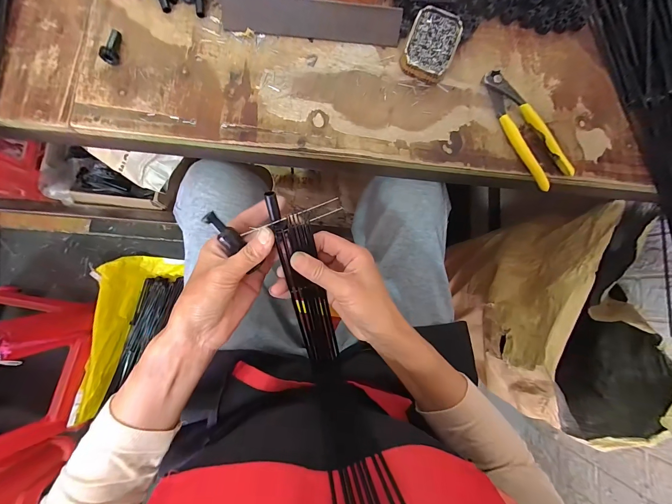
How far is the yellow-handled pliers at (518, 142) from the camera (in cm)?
37.5
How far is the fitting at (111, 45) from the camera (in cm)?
33.8
